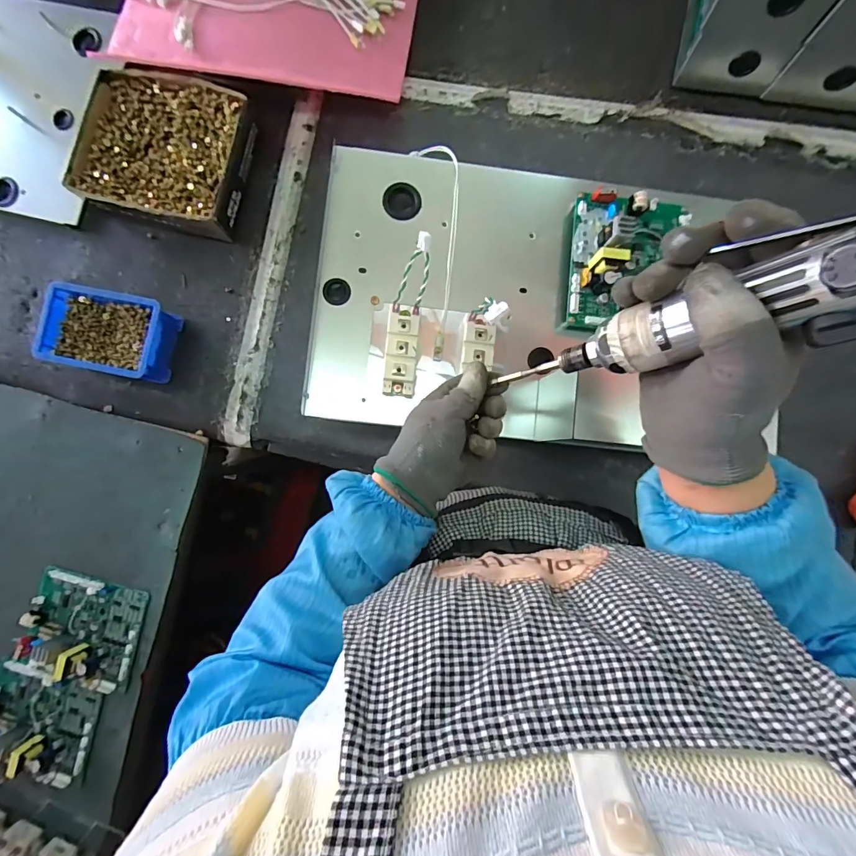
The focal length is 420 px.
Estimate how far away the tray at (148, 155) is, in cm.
55.0
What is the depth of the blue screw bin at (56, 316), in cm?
53.7
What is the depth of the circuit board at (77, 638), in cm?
52.8
